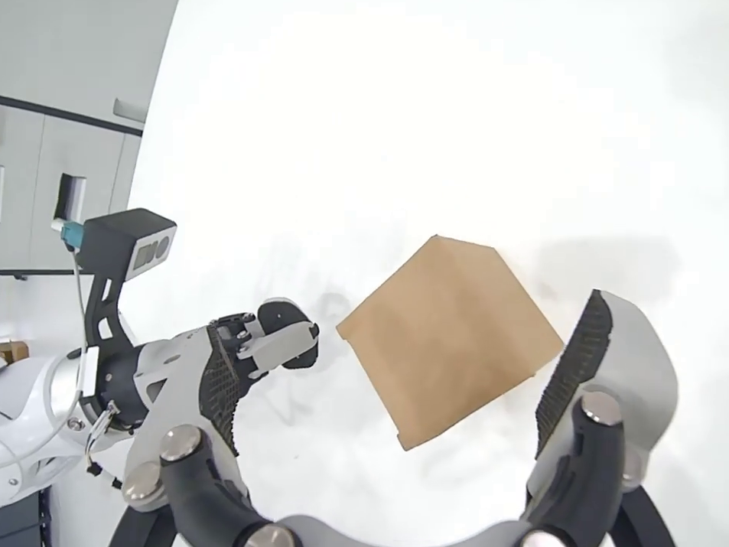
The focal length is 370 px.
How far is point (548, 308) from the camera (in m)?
0.23
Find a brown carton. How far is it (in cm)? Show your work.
Position in the image: (451, 330)
Edges: (401, 266), (487, 403)
Apparent size = sqrt((487 - 401)^2 + (403 - 266)^2) = 162 px
Physical size: about 7.9 cm
Distance from the camera = focal length * physical size / apparent size = 370 * 7.9 / 162 = 18.0 cm
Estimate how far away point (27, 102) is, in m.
0.57
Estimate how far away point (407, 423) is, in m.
0.19
